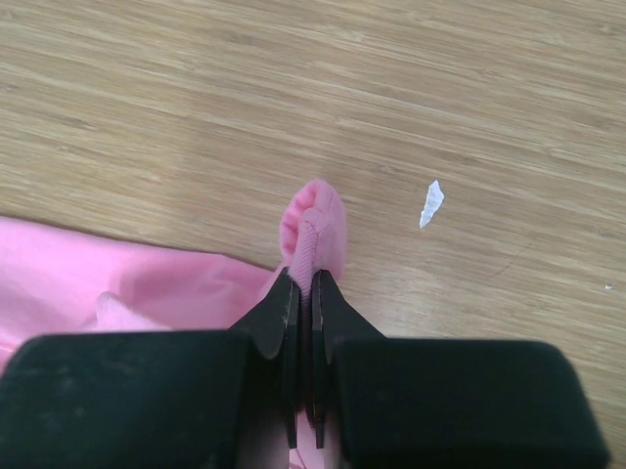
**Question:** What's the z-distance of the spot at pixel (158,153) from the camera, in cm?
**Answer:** 23.8 centimeters

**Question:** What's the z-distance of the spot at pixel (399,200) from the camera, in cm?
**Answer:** 23.1 centimeters

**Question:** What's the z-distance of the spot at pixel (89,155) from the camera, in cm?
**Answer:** 24.1 centimeters

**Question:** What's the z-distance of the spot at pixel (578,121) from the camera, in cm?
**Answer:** 22.2 centimeters

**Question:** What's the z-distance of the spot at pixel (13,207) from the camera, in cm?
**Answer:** 24.6 centimeters

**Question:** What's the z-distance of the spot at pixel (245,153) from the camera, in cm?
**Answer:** 23.5 centimeters

